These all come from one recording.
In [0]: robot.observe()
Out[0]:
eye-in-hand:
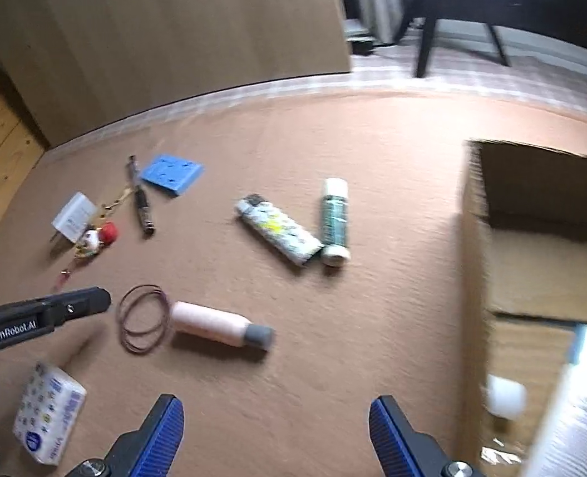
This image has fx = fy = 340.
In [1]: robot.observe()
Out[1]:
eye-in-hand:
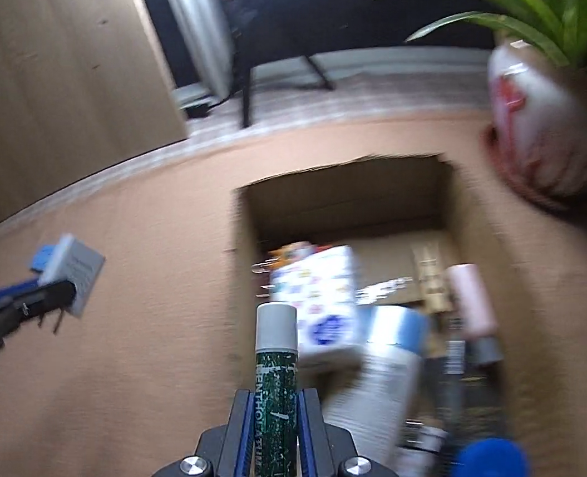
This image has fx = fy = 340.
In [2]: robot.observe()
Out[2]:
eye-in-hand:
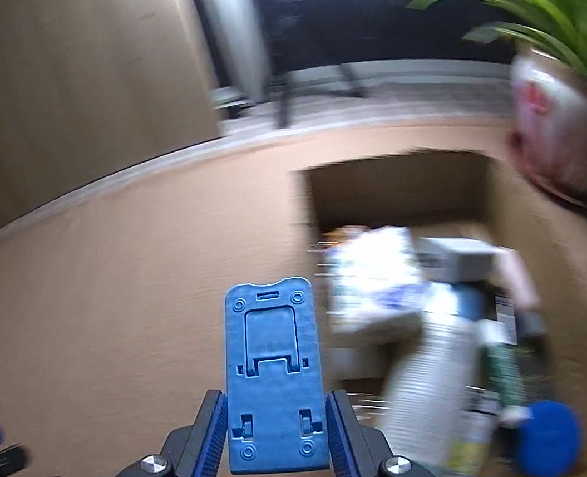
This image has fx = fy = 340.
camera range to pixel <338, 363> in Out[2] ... 8 in
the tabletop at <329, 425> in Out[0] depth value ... 7 in
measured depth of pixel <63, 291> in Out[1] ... 7 in
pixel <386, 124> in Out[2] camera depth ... 17 in
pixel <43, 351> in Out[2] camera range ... 11 in
